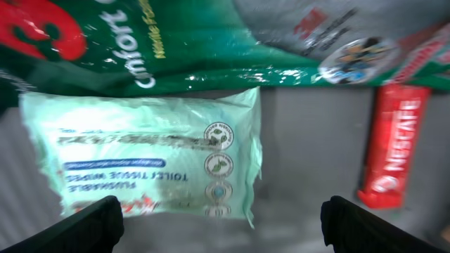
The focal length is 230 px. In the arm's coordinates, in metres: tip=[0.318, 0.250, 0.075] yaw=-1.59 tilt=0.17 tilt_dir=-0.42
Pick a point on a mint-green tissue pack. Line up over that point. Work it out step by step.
Mint-green tissue pack: pixel (163, 152)
Where the gripper would land: (221, 185)
Offset right in the image ≈ -0.027 m
Offset up in the image ≈ 0.016 m
Image right, in the arm's axes = (cos(yaw), sin(yaw)) = (cos(-1.59), sin(-1.59)) = (-0.019, -1.000)
Image up, in the arm's axes = (-sin(yaw), cos(yaw)) = (1.000, -0.019)
Move = offset right × image right + offset up × image up = -0.027 × (-0.019, -1.000) + 0.016 × (1.000, -0.019) = (0.017, 0.027) m
Goal = tip + move = (0.318, 0.250) + (0.017, 0.027) = (0.335, 0.277) m
Distance to move = √(0.017² + 0.027²) = 0.032 m
Lined up before moving (within 0.02 m)? 0.032 ≥ 0.02, so no
